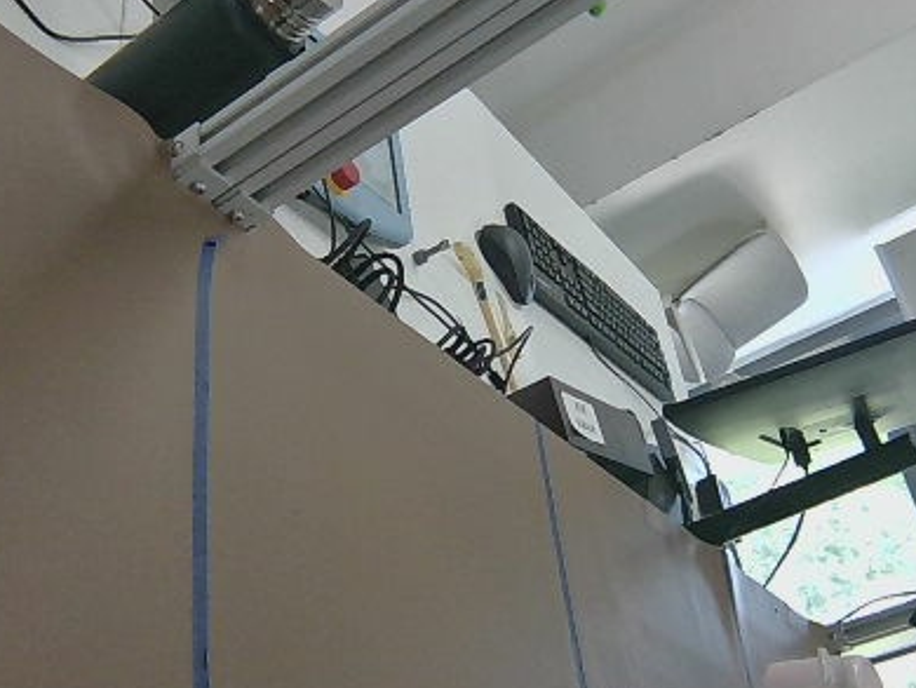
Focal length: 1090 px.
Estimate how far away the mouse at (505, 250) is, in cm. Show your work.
True size ≈ 9.8 cm
Edges: (488, 225), (532, 291)
Size in pixels = √((532 - 488)² + (291 - 225)²) = 79 px
Distance from the camera = focal length · true size / size in pixels = 1090 · 9.8 / 79 = 135.2 cm
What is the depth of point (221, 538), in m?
0.561
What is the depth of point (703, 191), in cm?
258.0
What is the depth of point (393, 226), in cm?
106.0
